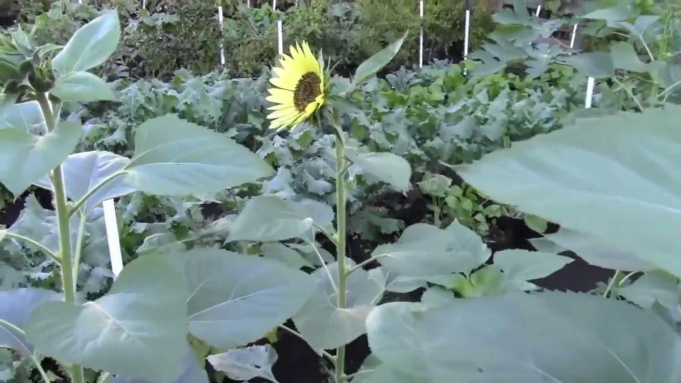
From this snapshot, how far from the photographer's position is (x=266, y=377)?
0.73 metres

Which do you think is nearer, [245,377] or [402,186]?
[402,186]

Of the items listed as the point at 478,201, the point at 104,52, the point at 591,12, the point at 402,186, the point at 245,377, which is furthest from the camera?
the point at 478,201

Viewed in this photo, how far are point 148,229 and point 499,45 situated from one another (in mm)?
624

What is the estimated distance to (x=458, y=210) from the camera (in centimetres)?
130

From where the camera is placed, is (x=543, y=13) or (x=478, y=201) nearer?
(x=478, y=201)

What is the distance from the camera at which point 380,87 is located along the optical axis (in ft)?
6.71

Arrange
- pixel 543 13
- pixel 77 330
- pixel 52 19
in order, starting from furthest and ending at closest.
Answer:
pixel 543 13 > pixel 52 19 > pixel 77 330

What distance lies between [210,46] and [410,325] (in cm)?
255

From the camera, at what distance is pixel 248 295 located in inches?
19.3

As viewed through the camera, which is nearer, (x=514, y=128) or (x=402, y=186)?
(x=402, y=186)

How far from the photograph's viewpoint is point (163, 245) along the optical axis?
2.63 ft

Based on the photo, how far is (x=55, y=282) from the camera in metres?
0.88

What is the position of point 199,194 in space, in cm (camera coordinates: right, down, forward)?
(-10, 0, 42)

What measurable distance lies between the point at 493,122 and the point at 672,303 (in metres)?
1.06

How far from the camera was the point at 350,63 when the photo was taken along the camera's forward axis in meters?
2.97

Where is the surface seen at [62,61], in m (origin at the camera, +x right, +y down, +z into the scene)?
(-0.21, -0.10, 0.46)

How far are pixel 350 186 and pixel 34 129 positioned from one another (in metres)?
0.58

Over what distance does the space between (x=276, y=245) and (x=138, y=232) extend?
1.15 feet

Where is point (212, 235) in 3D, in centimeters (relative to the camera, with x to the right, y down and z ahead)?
(-19, 6, 87)

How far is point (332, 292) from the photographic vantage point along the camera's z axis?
2.30 feet

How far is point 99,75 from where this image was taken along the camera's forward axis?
2266mm

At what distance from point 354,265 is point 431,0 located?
3113 millimetres
